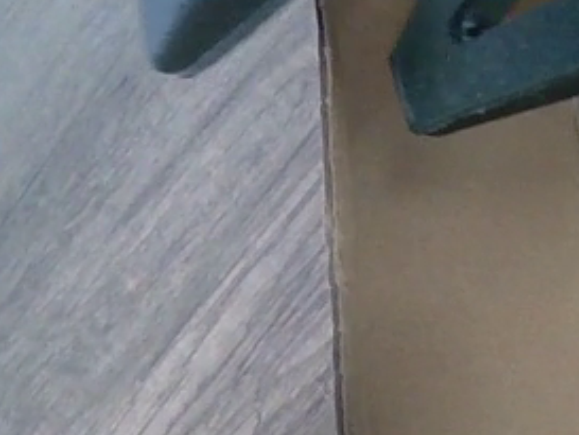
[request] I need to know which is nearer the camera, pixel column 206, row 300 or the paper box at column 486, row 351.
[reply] the paper box at column 486, row 351
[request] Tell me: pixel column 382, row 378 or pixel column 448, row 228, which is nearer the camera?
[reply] pixel column 382, row 378
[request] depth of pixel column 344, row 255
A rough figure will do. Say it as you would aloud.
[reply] fourteen centimetres
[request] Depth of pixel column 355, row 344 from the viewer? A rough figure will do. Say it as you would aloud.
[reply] fourteen centimetres
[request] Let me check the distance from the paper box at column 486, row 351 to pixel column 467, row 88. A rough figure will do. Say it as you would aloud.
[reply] seven centimetres
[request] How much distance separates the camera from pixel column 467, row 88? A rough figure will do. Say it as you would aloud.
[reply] eleven centimetres
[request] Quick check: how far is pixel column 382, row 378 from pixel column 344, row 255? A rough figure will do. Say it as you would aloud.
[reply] two centimetres
